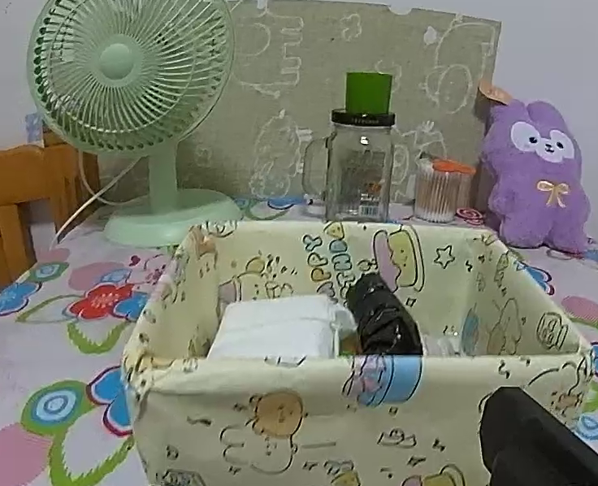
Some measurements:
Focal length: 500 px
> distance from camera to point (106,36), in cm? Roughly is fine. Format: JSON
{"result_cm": 43}
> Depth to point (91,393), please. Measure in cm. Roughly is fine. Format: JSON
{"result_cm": 31}
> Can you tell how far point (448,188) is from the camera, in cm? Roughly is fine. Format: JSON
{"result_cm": 62}
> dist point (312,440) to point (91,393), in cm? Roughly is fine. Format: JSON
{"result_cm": 20}
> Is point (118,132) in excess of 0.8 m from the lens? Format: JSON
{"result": false}
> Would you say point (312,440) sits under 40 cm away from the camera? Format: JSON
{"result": true}
